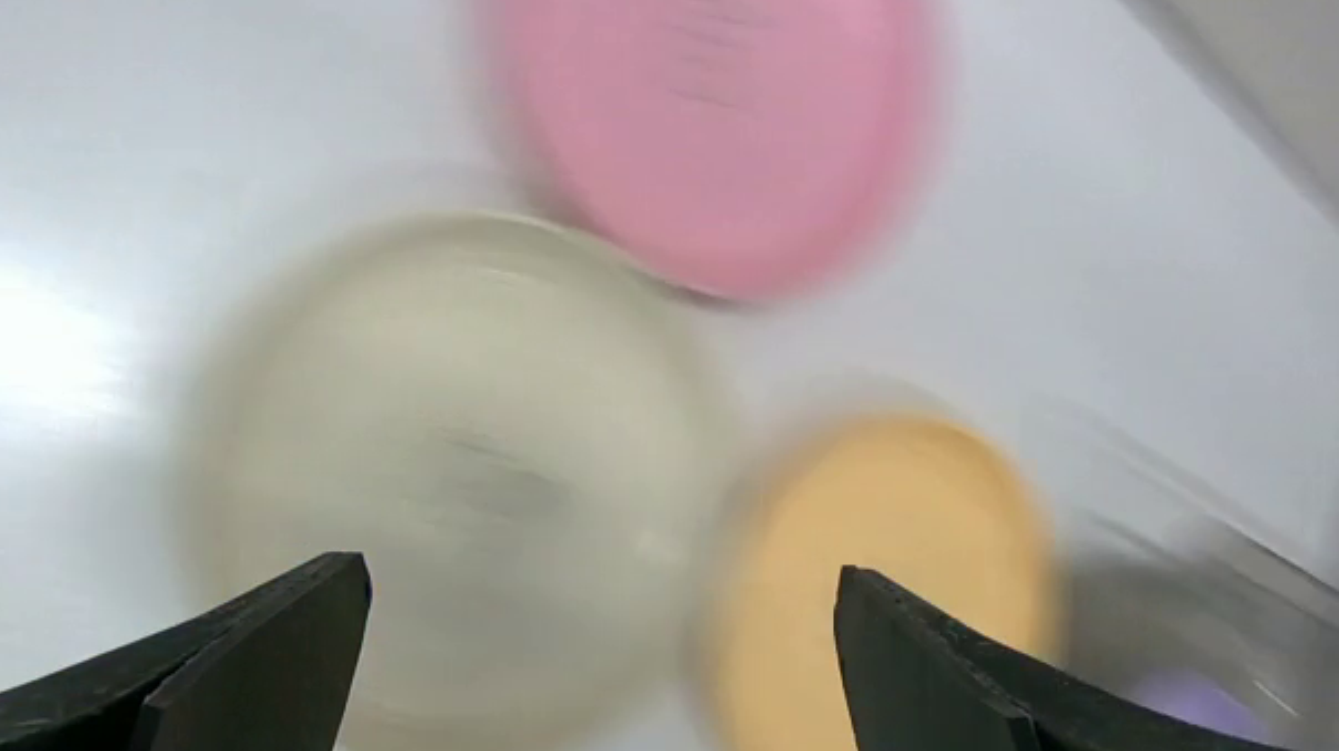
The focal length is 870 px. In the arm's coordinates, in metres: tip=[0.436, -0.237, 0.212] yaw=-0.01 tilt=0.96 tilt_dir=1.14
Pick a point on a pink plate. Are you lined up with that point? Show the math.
Pink plate: at (726, 98)
Spot straight below the gripper: (348, 511)
Error right in the picture ~ 0.153 m
Error up in the picture ~ 0.174 m
Picture right, in the arm's axes = (cos(yaw), sin(yaw)) = (cos(-0.01), sin(-0.01)) = (1.000, -0.010)
Picture up, in the arm's axes = (-sin(yaw), cos(yaw)) = (0.010, 1.000)
Move = error right * picture right + error up * picture up = 0.153 * (1.000, -0.010) + 0.174 * (0.010, 1.000) = (0.155, 0.172) m
Goal = tip + move = (0.436, -0.237) + (0.155, 0.172) = (0.591, -0.065) m
Length of the move = sqrt(0.155**2 + 0.172**2) = 0.232 m
Lined up (within 0.02 m)? 0.232 >= 0.02, so no
